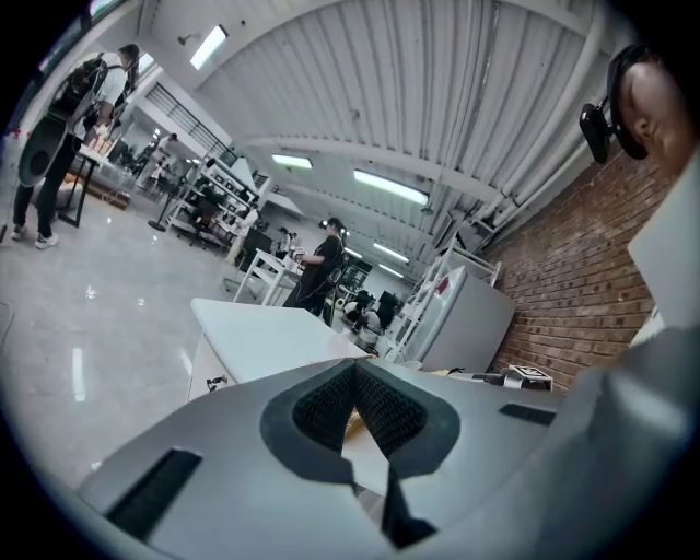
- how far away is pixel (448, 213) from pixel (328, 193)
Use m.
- Roughly 3.283 metres in a straight line.
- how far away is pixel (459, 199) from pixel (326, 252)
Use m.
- Roughly 2.200 metres in a straight line.
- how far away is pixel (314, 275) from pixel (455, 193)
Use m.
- Roughly 2.329 metres in a straight line.
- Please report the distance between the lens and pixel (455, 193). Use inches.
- It's 81.9 inches away.
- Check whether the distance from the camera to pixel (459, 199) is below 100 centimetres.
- nope
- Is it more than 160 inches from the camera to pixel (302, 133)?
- nope
